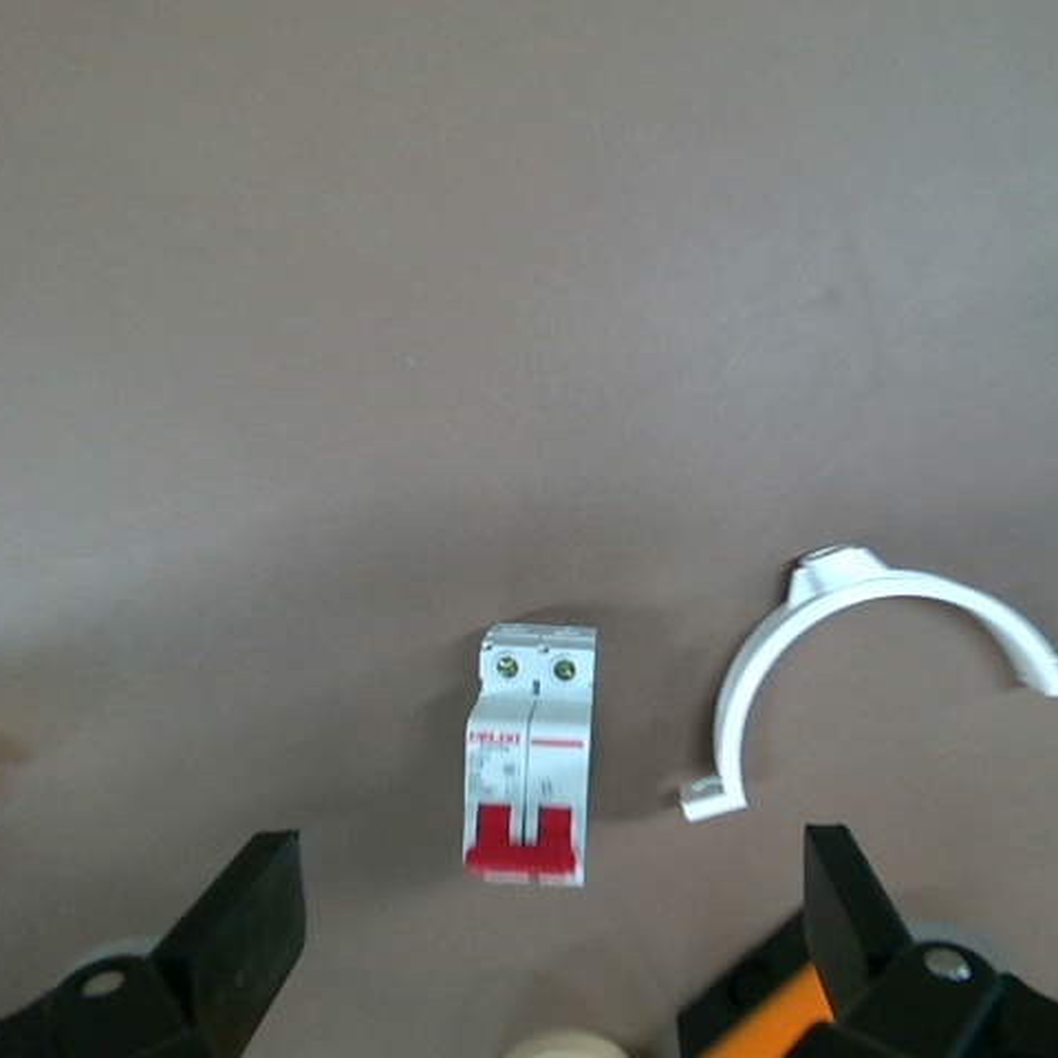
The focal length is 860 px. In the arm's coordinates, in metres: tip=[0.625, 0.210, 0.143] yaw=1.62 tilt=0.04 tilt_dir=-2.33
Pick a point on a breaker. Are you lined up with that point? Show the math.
Breaker: pixel (527, 726)
Where the gripper would land: (579, 699)
Error right in the image ~ -0.014 m
Error up in the image ~ -0.004 m
Image right, in the arm's axes = (cos(yaw), sin(yaw)) = (cos(1.62), sin(1.62)) = (-0.049, 0.999)
Image up, in the arm's axes = (-sin(yaw), cos(yaw)) = (-0.999, -0.049)
Move = error right * image right + error up * image up = -0.014 * (-0.049, 0.999) + (-0.004) * (-0.999, -0.049) = (0.005, -0.014) m
New position = tip + move = (0.625, 0.210) + (0.005, -0.014) = (0.630, 0.196) m
Distance to move = sqrt(0.005**2 + (-0.014)**2) = 0.015 m
Lined up (within 0.02 m)? 0.015 < 0.02, so yes
